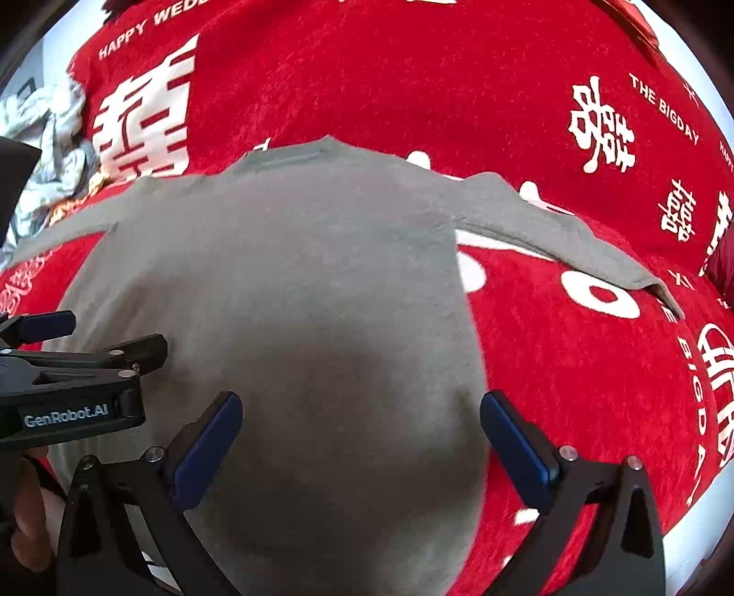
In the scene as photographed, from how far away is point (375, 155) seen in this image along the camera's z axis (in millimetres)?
402

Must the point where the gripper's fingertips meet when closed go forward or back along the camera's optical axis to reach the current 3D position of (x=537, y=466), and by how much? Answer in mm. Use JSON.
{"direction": "back", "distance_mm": 67}

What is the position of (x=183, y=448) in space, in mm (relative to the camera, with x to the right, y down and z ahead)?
(-54, 42, 67)

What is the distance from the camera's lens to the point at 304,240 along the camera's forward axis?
0.225 metres

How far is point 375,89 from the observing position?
34.4 cm

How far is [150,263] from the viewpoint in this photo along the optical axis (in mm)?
205

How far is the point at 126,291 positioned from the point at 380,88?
1.444 feet

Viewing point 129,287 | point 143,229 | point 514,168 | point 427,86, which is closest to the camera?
point 129,287

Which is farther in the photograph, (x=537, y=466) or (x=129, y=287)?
(x=129, y=287)

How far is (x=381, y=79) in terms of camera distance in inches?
13.10

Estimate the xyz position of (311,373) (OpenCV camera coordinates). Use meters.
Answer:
(-0.026, 0.032, 0.145)

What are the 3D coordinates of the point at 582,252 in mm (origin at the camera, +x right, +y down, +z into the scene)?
(262, -71, 251)

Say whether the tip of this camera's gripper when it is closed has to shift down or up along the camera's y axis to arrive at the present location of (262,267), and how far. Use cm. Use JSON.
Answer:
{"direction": "up", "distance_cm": 7.0}

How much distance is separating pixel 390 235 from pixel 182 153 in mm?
506

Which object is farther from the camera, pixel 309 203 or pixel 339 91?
pixel 339 91

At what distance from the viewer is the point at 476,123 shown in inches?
14.12

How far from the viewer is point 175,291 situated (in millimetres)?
183

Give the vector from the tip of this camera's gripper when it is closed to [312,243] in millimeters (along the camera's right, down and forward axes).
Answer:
(-40, -93, 94)

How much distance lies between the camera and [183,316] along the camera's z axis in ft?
0.549

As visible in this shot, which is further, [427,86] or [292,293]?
[427,86]

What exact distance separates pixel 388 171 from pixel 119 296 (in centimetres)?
37.1

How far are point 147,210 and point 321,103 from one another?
12.31 inches

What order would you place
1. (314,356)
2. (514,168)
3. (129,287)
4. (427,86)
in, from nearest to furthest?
1. (314,356)
2. (129,287)
3. (427,86)
4. (514,168)

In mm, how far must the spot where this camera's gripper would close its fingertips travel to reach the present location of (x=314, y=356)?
37

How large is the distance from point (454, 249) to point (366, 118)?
0.303 metres

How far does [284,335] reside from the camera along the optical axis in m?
0.160

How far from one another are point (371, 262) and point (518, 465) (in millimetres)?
168
